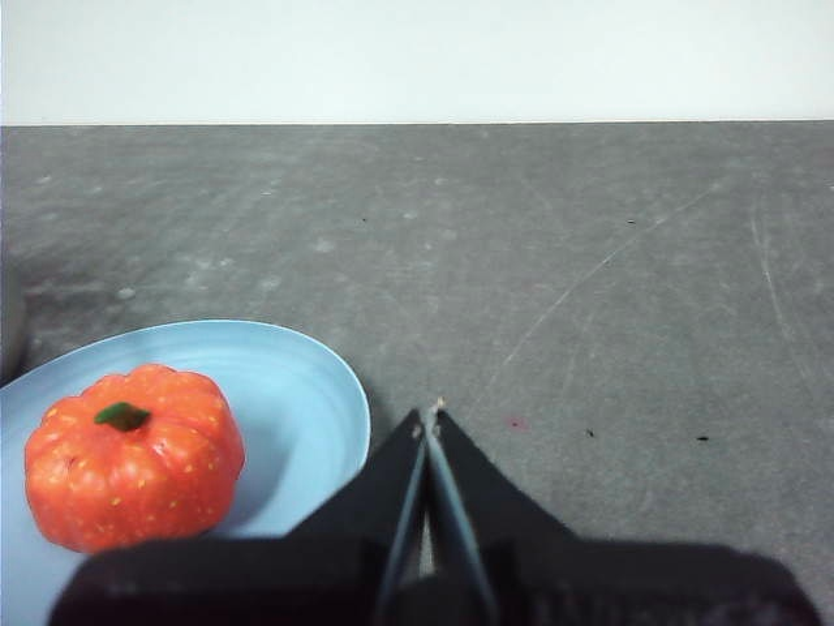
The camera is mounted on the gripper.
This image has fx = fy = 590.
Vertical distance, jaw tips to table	12 cm
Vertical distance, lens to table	22 cm
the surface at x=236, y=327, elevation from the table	2 cm
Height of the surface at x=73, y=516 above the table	4 cm
